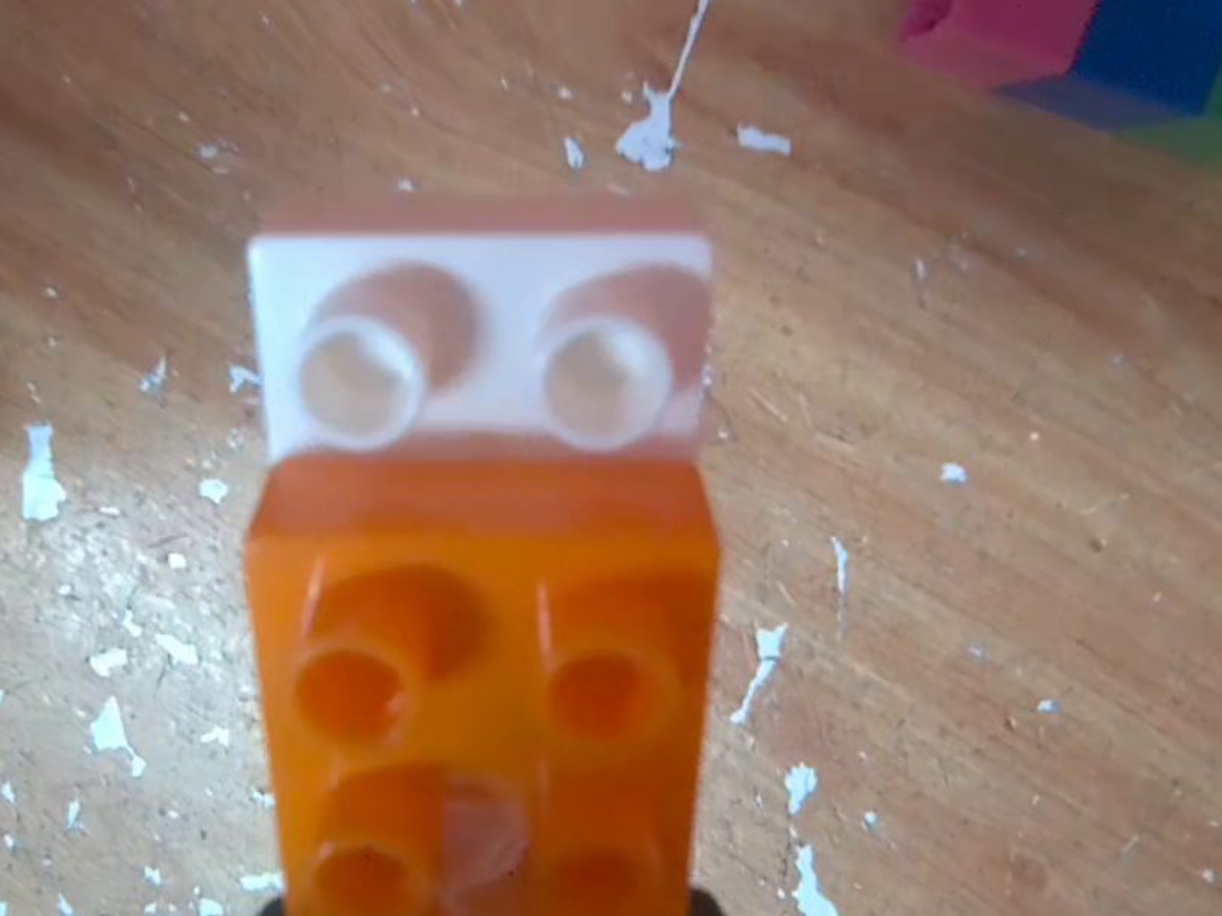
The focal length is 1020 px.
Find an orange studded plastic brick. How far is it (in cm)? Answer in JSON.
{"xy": [483, 603], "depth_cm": 7.1}
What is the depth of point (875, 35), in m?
0.184
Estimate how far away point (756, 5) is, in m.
0.185
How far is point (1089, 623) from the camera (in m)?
0.194
